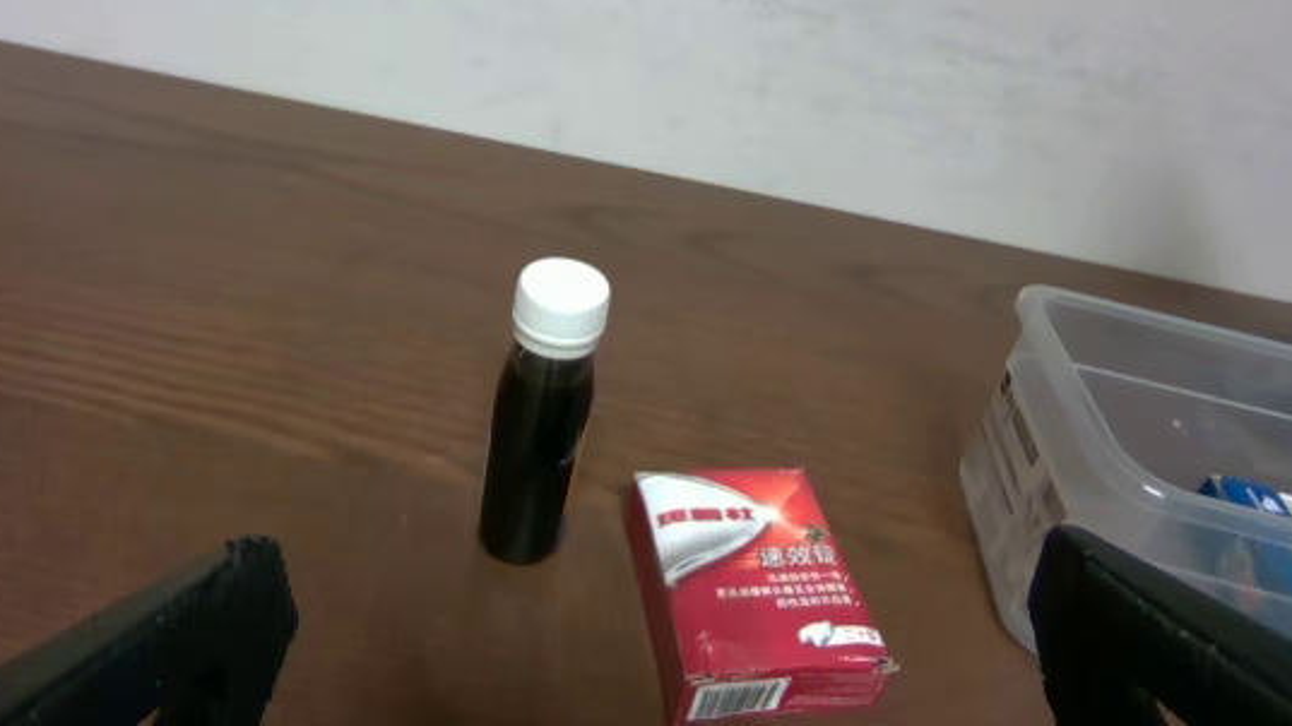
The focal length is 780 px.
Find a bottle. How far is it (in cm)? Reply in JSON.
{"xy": [544, 400], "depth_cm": 25.0}
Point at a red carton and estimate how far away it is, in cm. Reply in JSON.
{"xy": [768, 643], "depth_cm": 24.4}
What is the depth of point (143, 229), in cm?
41.2
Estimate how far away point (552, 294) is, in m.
0.236
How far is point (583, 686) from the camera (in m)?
0.258
